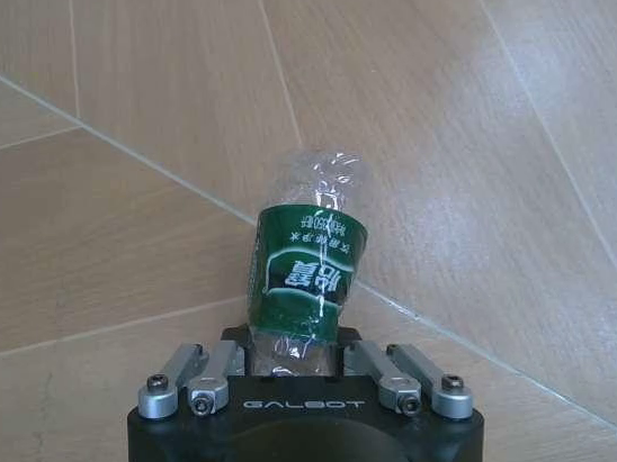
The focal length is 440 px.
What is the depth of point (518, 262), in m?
0.24
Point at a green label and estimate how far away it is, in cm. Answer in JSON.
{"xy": [309, 245], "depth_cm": 16.9}
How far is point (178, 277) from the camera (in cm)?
25.7
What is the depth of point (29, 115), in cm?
30.8
